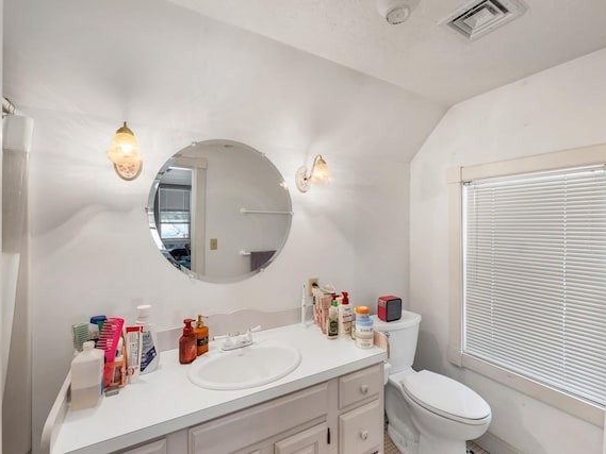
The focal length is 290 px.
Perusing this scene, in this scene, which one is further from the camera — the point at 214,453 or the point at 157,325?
the point at 157,325

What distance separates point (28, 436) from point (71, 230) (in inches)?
29.9

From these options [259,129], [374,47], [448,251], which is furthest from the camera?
[448,251]

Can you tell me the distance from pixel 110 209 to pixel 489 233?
2.13 metres

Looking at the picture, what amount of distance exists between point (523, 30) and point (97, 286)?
2.16 meters

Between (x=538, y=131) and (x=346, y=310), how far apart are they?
147 centimetres

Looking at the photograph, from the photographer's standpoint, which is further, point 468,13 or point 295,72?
point 295,72

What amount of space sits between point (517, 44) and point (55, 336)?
94.5 inches

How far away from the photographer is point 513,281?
1.75 m

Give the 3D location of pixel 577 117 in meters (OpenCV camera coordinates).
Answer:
(1.41, -0.56, 1.47)

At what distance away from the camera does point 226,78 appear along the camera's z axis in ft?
4.53

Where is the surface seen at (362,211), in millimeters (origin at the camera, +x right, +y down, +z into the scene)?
(430, -114, 2104)

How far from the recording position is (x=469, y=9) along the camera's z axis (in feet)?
3.69

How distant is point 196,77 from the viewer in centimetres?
133

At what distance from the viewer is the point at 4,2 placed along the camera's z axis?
97cm

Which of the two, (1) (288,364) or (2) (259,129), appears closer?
(1) (288,364)

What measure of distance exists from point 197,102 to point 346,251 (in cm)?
127

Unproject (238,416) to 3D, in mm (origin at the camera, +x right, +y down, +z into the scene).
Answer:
(-232, 680, 1062)

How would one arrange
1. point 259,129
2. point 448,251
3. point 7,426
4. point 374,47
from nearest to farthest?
point 7,426, point 374,47, point 259,129, point 448,251

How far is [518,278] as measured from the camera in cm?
173

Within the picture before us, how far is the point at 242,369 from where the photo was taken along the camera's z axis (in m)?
1.41

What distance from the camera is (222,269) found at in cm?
158

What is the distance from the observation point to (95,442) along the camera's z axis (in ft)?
2.82
